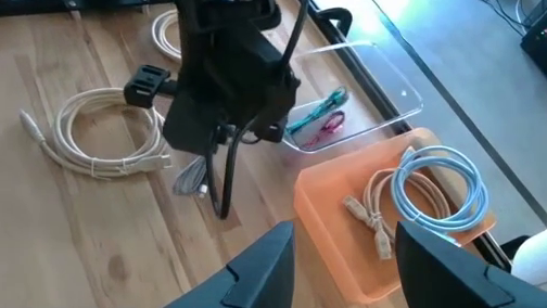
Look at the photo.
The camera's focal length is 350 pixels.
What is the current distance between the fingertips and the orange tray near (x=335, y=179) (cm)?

Around 44.4 cm, I'd say.

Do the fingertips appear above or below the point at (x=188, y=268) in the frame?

The fingertips appear above the point at (x=188, y=268) in the frame.

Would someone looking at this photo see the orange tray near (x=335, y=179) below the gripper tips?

No.

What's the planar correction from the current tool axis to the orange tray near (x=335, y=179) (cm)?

You'd move 1.7 cm right and 14.7 cm down.

